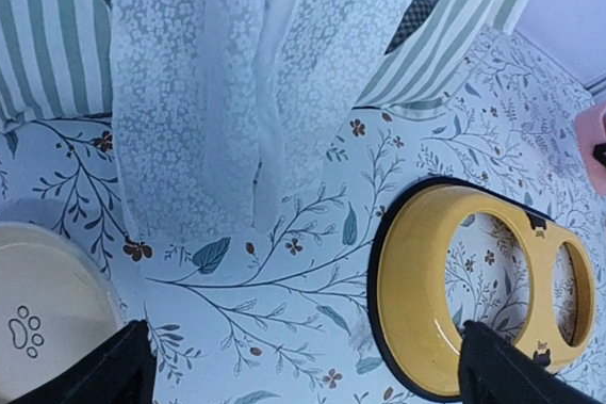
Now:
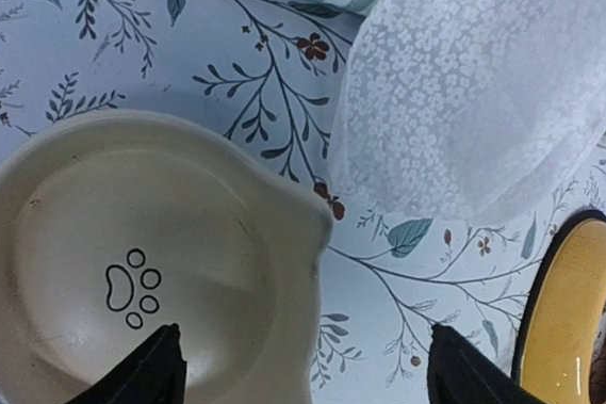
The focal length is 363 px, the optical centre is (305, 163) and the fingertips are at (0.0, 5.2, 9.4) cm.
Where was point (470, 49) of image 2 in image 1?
[188, 110]
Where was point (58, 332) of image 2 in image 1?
out of view
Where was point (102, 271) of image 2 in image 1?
[6, 324]
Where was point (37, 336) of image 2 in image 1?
out of view
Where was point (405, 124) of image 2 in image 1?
[169, 177]
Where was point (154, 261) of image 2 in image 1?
[34, 311]
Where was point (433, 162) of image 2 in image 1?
[201, 197]
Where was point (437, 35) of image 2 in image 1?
[165, 109]
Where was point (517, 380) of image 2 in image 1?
[385, 351]
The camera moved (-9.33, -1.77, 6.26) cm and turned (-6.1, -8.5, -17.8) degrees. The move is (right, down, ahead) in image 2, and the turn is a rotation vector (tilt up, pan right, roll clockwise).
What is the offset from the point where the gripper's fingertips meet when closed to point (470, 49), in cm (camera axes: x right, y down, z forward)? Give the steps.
Match in image 1: (188, 110)
Lens distortion: too large to triangulate
Depth by eye: about 14.1 cm
Right of the camera: about 7.1 cm
Down from the camera: about -4.9 cm
From the fingertips = (right, down, depth) - fingertips = (7.1, -4.9, 14.1) - (0.0, 5.2, 9.4) = (7.1, -10.1, 4.7) cm
Between the fingers? no
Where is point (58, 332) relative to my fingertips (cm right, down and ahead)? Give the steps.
Match in image 1: out of view, so can't triangulate
Depth by eye: about 10.8 cm
Right of the camera: about -9.6 cm
Down from the camera: about 6.5 cm
From the fingertips = (right, down, depth) - fingertips = (-9.6, 6.5, 10.8) - (0.0, 5.2, 9.4) = (-9.6, 1.3, 1.4) cm
Between the fingers? no
